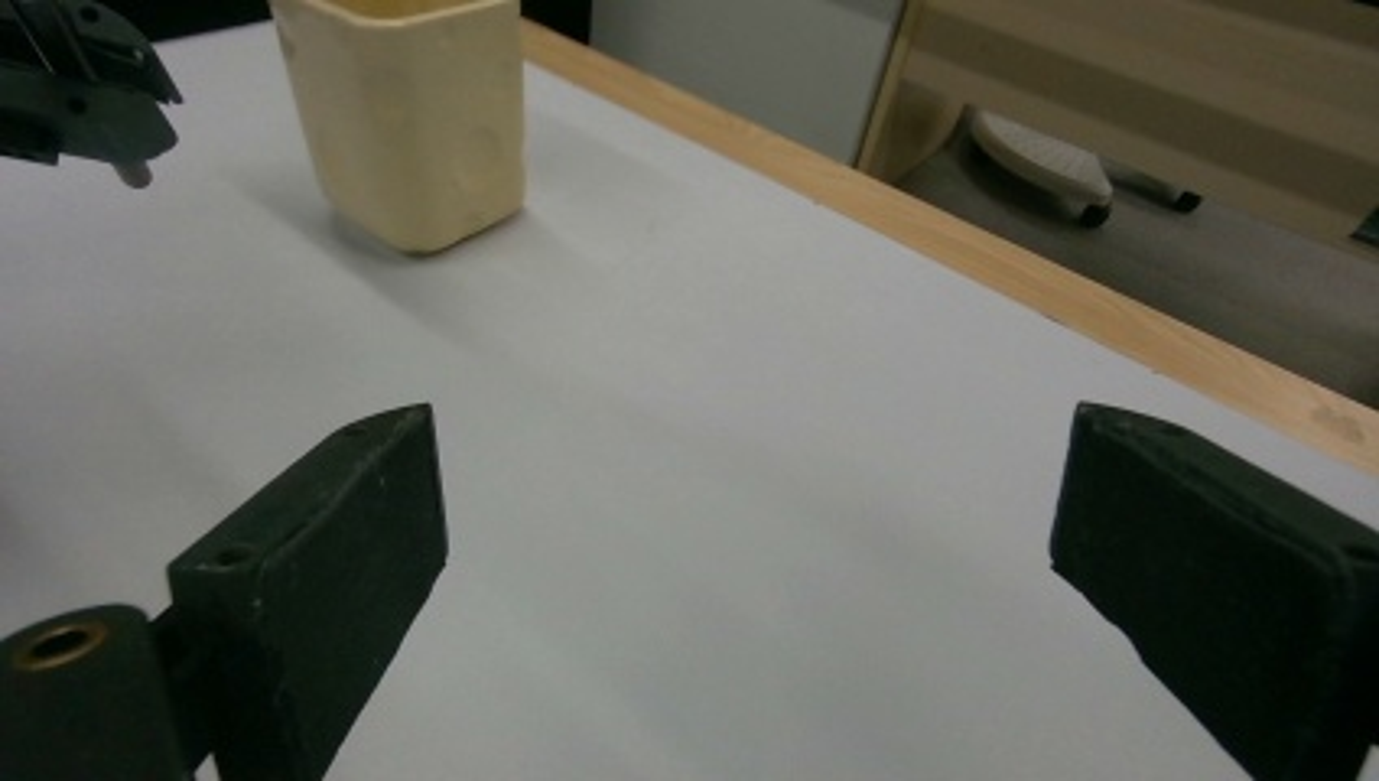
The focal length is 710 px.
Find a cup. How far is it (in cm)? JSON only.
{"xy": [404, 66], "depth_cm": 27.4}
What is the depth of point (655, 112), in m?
0.527
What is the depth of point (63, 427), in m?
0.250
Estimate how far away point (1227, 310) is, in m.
1.565
